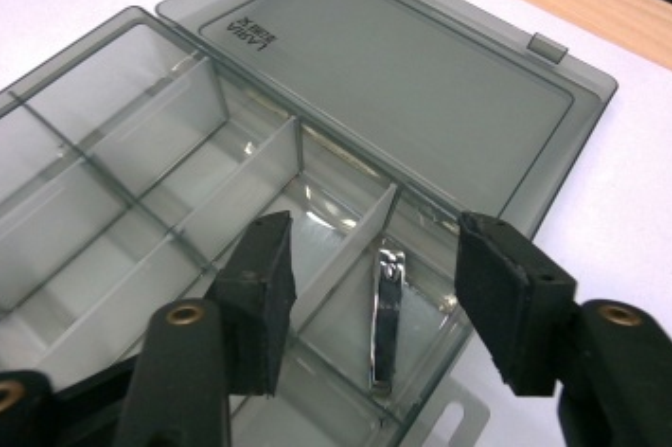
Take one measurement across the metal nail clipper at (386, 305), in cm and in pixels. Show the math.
True size ~ 5.7 cm
Edges: (378, 392), (392, 251)
Size in pixels = sqrt((392 - 378)**2 + (392 - 251)**2) = 142 px
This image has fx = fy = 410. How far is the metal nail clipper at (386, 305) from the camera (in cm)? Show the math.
Depth = focal length * true size / size in pixels = 410 * 5.7 / 142 = 16.5 cm
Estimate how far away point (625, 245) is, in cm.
18.8
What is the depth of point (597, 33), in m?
0.255
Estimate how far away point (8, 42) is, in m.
0.226
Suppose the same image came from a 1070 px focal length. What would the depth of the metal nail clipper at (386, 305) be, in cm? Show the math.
Depth = focal length * true size / size in pixels = 1070 * 5.7 / 142 = 43.0 cm
